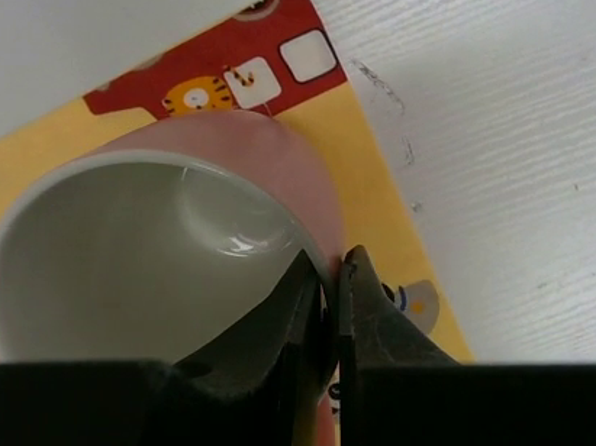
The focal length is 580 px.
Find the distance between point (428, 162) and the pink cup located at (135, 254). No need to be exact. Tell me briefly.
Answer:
My estimate is 11 centimetres.
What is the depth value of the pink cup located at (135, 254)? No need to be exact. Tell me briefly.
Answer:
Looks like 19 centimetres.
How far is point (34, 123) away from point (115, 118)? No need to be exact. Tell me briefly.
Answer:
I'd say 3 centimetres.
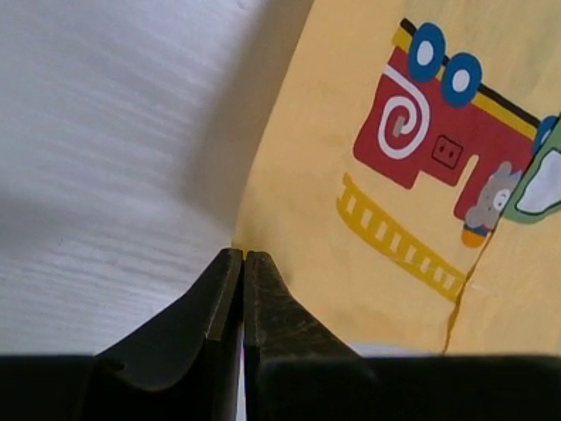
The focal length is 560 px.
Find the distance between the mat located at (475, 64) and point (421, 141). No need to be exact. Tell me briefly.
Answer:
My estimate is 3 centimetres.
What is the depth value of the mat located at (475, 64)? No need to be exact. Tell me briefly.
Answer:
Looks like 19 centimetres.
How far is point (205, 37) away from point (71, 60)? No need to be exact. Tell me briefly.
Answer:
I'd say 4 centimetres.
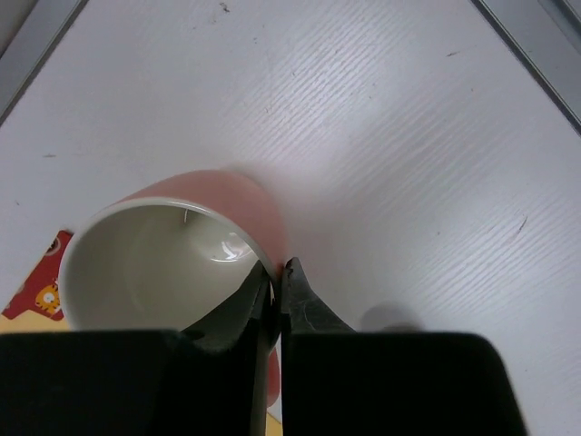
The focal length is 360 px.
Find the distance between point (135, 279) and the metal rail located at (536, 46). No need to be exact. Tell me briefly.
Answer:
My estimate is 24 centimetres.
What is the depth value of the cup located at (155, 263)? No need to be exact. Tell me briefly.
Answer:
Looks like 18 centimetres.
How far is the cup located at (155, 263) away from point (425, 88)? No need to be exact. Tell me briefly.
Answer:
I'd say 17 centimetres.
